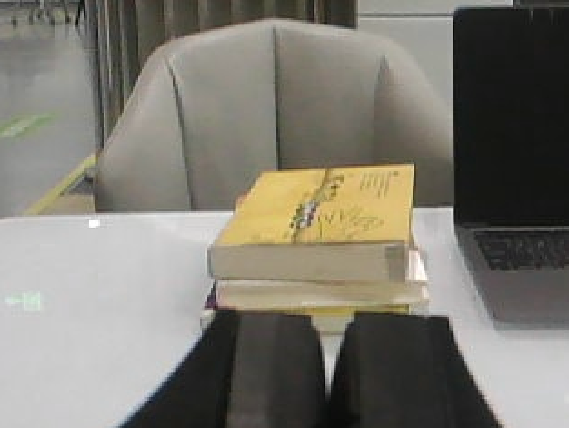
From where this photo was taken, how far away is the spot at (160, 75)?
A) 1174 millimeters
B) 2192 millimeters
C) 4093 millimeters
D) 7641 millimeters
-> A)
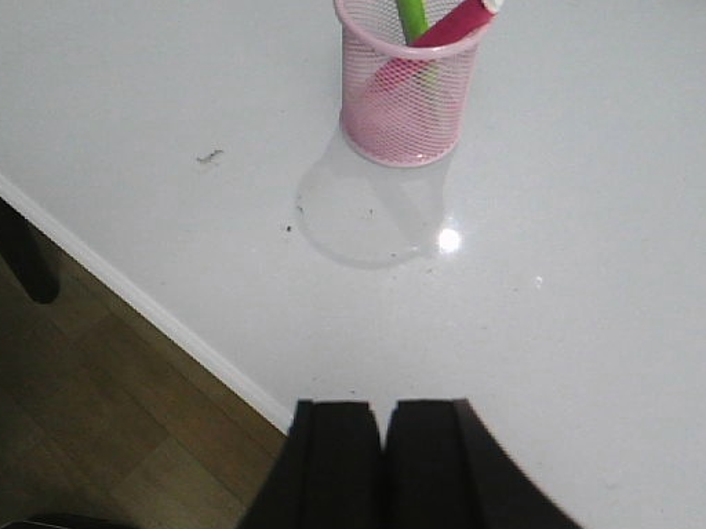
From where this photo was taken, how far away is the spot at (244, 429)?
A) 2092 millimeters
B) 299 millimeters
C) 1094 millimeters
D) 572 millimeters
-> C)
